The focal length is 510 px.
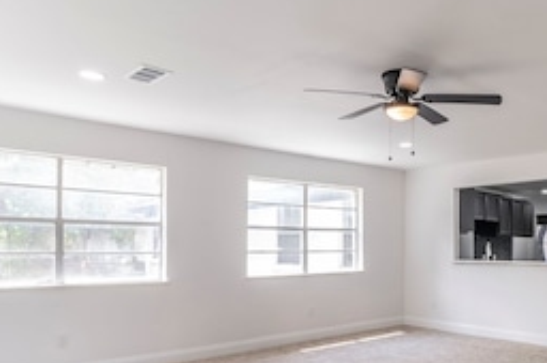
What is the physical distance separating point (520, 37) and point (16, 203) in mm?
4588

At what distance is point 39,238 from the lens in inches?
217

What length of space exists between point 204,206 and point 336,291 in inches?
85.8

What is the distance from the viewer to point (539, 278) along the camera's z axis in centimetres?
586

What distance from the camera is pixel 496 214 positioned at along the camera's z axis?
7.03 meters

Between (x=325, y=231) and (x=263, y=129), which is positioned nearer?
(x=263, y=129)

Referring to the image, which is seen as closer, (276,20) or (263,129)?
(276,20)

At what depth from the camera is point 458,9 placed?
109 inches

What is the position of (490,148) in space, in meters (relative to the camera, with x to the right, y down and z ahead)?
(2.65, -0.41, 5.98)

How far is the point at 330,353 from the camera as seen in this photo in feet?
19.1

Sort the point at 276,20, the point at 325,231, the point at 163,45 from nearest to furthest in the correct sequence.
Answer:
the point at 276,20
the point at 163,45
the point at 325,231

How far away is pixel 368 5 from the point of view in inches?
111

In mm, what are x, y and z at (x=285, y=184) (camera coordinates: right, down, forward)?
(230, 93, 7041)

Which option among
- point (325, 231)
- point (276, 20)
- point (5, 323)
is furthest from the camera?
point (325, 231)

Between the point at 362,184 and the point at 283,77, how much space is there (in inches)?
148

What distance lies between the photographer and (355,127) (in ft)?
17.3

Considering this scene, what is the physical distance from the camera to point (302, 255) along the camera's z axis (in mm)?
7017

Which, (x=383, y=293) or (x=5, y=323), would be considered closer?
(x=5, y=323)

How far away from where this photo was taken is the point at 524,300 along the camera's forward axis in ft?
19.6

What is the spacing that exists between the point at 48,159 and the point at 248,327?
2694 mm

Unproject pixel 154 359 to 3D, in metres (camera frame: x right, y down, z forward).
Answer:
(-1.21, 1.95, 5.72)

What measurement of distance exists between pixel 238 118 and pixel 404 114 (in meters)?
2.04

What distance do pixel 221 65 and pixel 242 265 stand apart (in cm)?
310
